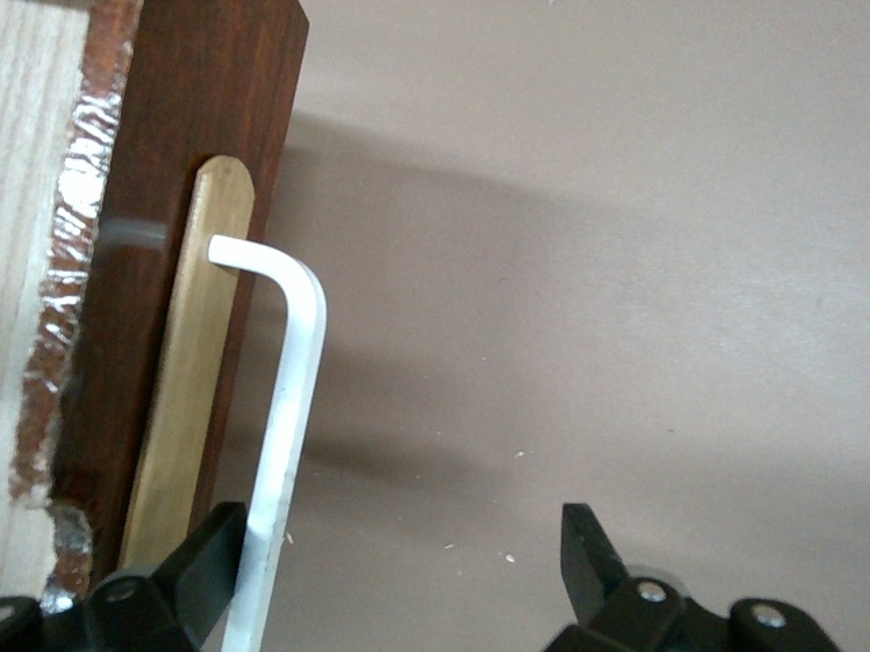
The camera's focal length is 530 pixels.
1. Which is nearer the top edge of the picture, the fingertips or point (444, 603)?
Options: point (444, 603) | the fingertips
the fingertips
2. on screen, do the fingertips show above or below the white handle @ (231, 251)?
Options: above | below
below
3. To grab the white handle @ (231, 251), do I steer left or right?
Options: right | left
left
